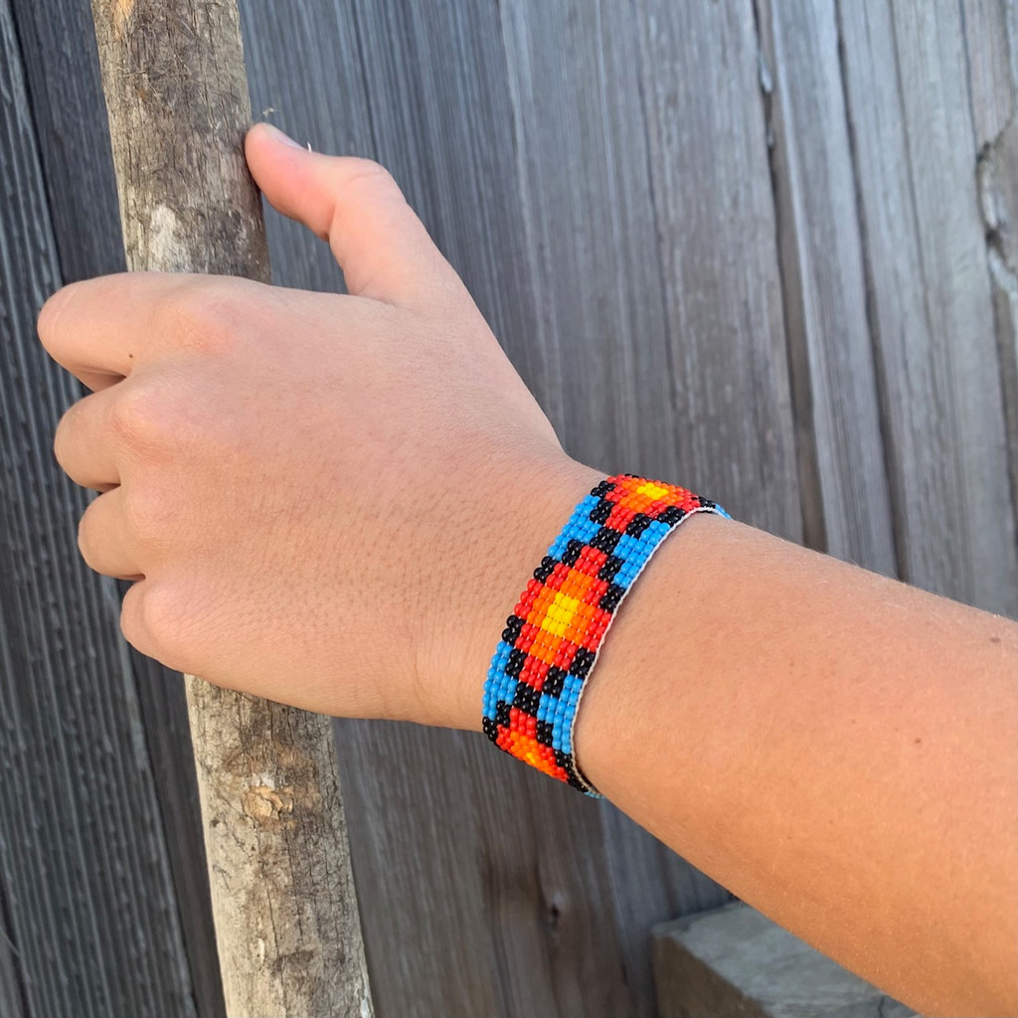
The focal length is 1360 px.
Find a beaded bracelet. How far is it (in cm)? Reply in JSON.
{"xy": [575, 617], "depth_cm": 26.5}
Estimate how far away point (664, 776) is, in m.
0.255
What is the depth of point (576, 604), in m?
0.266
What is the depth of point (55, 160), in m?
0.379
